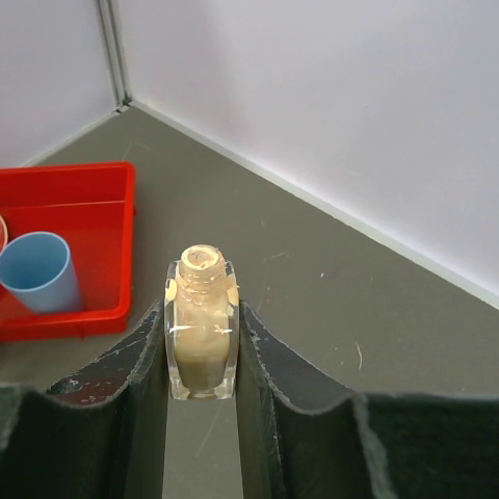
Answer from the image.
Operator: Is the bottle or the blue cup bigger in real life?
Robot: the blue cup
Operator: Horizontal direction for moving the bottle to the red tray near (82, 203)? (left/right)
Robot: left
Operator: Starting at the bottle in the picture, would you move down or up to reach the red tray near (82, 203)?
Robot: up
